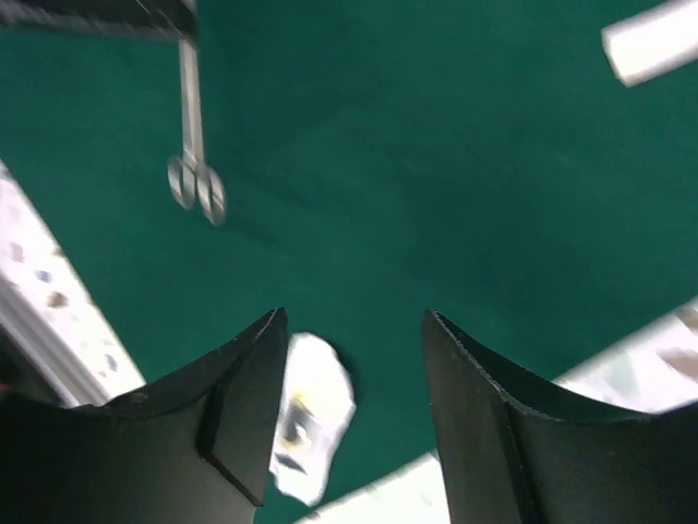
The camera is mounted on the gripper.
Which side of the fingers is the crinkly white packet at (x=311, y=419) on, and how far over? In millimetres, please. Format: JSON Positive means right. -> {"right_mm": -29}
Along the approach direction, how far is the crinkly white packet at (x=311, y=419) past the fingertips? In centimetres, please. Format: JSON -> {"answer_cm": 2.1}
